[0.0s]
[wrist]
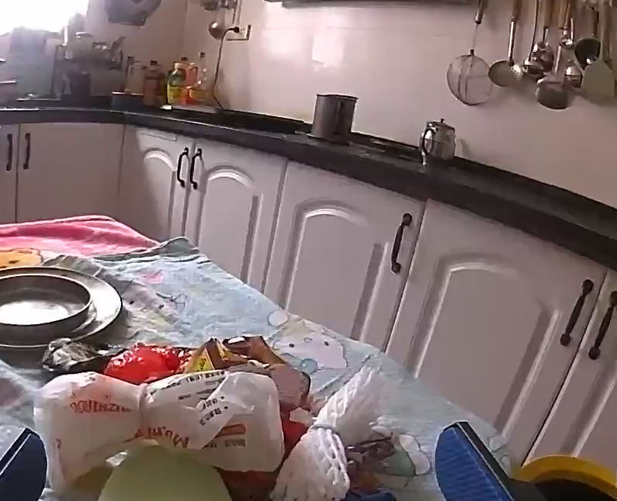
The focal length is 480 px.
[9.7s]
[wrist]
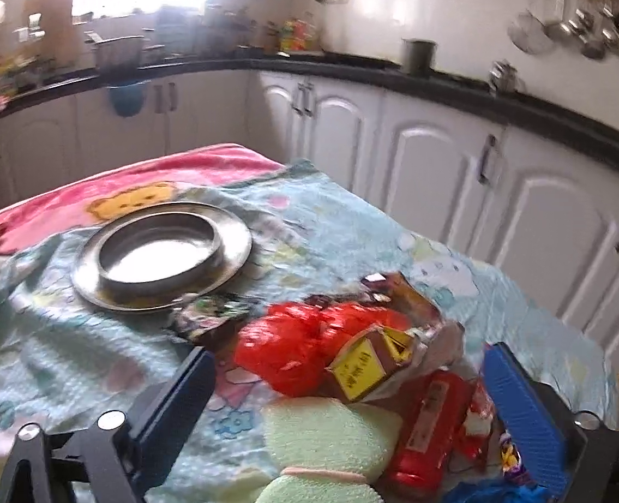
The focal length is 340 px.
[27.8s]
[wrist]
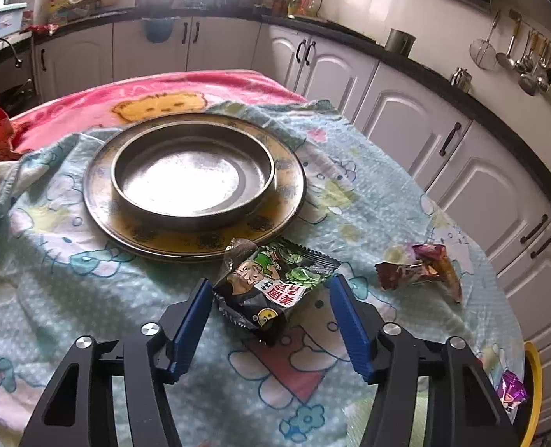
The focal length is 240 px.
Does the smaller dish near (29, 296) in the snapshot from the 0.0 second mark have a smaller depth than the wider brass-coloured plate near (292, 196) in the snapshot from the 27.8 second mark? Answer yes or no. no
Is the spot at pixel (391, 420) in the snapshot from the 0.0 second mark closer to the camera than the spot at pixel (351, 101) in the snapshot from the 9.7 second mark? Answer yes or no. yes
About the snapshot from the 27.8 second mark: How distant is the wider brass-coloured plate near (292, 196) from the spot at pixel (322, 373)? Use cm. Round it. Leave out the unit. 14
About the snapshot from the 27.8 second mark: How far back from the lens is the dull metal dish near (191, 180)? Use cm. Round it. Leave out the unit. 20
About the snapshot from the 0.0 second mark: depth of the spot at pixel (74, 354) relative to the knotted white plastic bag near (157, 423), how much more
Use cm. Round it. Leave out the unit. 11
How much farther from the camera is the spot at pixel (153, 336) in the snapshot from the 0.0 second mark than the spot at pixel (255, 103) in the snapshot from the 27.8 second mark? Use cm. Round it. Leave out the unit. 12
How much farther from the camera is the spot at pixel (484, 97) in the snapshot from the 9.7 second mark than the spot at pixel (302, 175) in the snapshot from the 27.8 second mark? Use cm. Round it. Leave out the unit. 45
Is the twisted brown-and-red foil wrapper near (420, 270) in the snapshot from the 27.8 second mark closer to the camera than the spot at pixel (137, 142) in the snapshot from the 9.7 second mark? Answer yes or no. yes
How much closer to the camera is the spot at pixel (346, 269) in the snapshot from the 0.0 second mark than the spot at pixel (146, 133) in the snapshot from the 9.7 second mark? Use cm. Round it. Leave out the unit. 17
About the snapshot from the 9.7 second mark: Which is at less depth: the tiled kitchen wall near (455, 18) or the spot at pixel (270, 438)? spot at pixel (270, 438)
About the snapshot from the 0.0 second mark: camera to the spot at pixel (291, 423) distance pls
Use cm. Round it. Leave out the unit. 33
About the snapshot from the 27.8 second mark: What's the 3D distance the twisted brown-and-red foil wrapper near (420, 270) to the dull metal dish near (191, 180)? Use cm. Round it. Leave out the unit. 21
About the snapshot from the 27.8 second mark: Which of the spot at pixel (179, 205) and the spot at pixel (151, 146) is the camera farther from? spot at pixel (151, 146)
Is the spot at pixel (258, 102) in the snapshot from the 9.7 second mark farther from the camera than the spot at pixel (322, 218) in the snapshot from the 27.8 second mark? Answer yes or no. yes
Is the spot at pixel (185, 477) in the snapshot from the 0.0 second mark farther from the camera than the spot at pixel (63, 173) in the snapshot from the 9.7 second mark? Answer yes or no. no
